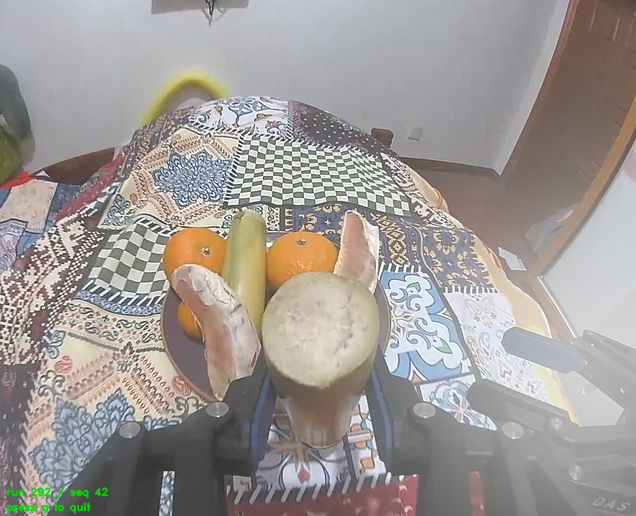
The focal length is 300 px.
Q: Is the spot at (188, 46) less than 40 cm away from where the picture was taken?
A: no
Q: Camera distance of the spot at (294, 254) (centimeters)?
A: 24.1 cm
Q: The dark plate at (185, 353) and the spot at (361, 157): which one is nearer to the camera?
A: the dark plate at (185, 353)
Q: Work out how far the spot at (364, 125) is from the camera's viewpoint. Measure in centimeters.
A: 153.5 cm
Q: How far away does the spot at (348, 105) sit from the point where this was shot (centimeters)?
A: 141.6 cm
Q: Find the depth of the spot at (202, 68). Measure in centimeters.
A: 106.7 cm
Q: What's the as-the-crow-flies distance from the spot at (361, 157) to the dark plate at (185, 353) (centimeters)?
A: 45.1 cm
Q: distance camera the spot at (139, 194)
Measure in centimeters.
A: 35.8 cm
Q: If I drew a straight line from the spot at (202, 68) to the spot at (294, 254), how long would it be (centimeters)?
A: 128.1 cm
